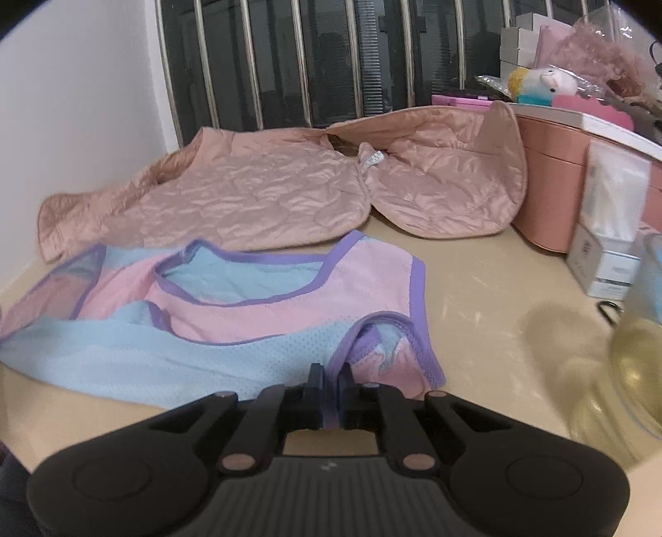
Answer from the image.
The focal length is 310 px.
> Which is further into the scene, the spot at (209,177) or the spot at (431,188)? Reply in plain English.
In this photo, of the spot at (209,177) and the spot at (431,188), the more distant one is the spot at (209,177).
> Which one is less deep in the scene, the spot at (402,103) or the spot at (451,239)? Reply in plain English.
Between the spot at (402,103) and the spot at (451,239), the one that comes first in depth is the spot at (451,239).
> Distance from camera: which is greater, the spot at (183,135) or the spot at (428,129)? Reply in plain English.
Of the spot at (183,135) and the spot at (428,129), the more distant from the viewpoint is the spot at (183,135).
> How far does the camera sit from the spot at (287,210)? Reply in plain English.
The photo places the spot at (287,210) at a depth of 13.9 inches.
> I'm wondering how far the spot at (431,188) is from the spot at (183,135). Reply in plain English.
The distance of the spot at (183,135) from the spot at (431,188) is about 29.9 inches.
